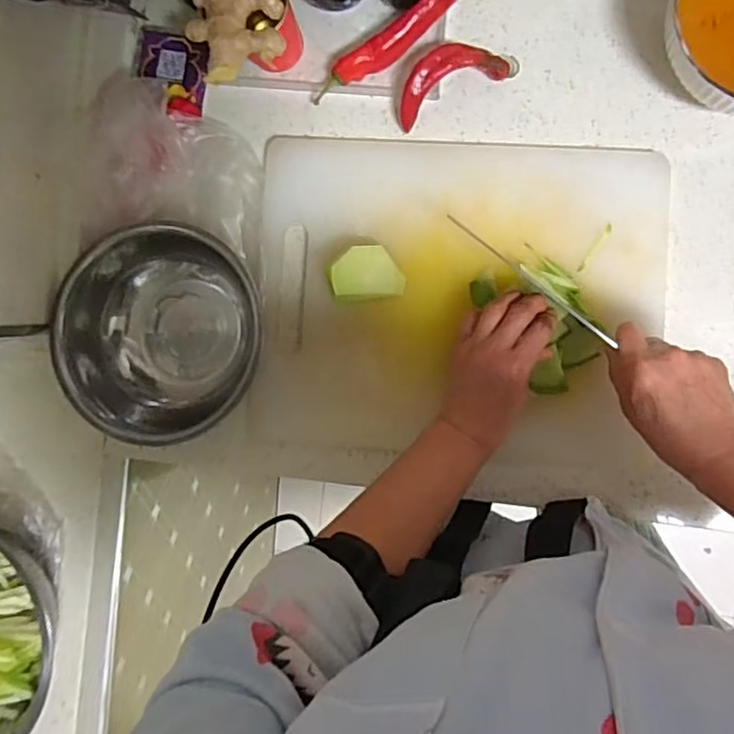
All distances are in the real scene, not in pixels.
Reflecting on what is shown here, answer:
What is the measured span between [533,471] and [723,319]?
0.22 m

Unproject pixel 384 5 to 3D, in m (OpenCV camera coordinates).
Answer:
(0.017, -0.351, 0.544)

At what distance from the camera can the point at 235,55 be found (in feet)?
1.52

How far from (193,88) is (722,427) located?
546 millimetres

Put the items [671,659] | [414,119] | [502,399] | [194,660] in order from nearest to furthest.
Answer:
1. [671,659]
2. [194,660]
3. [502,399]
4. [414,119]

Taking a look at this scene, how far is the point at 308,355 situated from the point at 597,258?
276mm

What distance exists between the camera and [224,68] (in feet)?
1.55

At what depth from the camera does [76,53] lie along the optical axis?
0.54 m

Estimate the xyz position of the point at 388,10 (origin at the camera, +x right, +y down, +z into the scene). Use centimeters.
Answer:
(2.1, -34.7, 54.6)

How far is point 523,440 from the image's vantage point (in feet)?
1.80

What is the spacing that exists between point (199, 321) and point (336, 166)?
19.7 cm

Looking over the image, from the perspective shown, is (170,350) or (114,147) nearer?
(114,147)

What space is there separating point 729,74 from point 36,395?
2.332 ft

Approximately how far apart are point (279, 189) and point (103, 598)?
1.474 ft

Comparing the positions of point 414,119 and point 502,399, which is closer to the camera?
point 502,399

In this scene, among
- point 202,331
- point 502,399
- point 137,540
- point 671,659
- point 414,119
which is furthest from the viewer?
point 137,540

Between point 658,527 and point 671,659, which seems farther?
point 658,527

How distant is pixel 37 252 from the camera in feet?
1.77

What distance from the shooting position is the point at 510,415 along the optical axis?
1.553 feet

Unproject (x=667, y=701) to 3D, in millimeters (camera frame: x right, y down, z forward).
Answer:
(107, 116, 222)

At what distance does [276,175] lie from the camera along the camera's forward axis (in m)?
0.57

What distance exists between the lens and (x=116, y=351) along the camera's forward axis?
1.901ft

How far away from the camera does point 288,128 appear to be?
56.5 cm
